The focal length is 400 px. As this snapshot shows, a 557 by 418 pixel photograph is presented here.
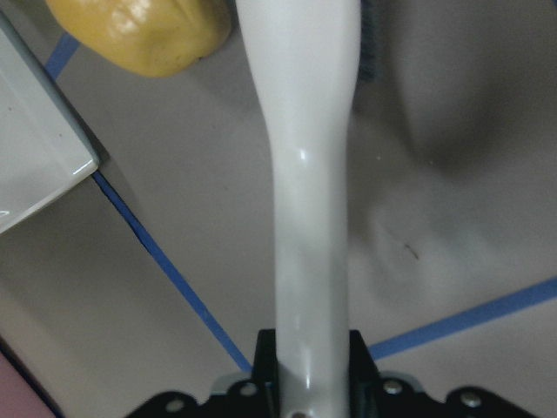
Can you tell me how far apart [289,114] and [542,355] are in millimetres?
169

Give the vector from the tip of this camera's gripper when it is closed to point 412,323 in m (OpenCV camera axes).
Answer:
(0.056, 0.001, 0.047)

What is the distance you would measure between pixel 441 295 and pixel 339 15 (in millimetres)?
140

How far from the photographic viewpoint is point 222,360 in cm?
26.8

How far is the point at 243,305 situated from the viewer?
0.800 feet

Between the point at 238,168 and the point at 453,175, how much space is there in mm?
103

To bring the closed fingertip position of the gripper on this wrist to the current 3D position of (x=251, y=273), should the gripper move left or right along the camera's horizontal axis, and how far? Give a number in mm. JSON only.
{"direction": "left", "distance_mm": 29}

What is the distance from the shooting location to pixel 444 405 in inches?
4.29

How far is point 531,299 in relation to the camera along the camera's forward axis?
0.182m

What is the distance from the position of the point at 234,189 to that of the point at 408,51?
0.107 m

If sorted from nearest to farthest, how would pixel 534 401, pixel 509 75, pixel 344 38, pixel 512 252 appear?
1. pixel 344 38
2. pixel 509 75
3. pixel 512 252
4. pixel 534 401

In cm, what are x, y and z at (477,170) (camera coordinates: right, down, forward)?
(8.3, -1.6, 17.0)

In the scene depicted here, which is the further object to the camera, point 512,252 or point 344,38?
point 512,252

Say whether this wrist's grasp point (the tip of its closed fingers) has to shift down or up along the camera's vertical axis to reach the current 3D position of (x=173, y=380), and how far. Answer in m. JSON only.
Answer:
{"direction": "down", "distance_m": 0.067}

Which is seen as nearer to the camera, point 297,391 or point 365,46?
point 297,391

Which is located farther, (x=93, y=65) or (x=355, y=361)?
(x=93, y=65)

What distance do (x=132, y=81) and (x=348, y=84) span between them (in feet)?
0.446

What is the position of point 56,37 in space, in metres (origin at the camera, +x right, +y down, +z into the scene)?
(-0.122, -0.094, 0.219)

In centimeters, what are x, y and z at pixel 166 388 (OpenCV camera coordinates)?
(-8.5, 13.4, 30.2)

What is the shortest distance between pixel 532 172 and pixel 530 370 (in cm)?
9.9

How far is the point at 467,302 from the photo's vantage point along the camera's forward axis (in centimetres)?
19.3

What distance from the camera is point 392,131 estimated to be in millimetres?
177

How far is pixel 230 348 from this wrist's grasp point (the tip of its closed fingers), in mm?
115

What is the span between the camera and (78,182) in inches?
9.84

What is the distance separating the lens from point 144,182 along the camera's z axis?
0.773ft

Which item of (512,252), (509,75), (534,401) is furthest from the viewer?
(534,401)

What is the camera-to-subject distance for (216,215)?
0.227 meters
